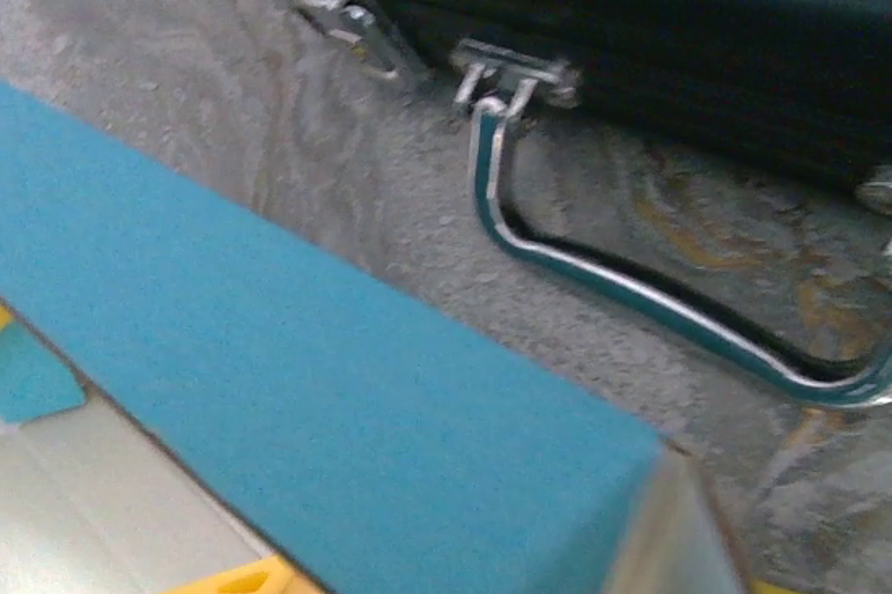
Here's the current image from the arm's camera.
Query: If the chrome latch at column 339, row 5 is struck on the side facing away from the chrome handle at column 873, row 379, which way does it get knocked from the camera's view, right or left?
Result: right
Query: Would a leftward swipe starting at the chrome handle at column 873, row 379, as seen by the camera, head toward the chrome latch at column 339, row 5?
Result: yes
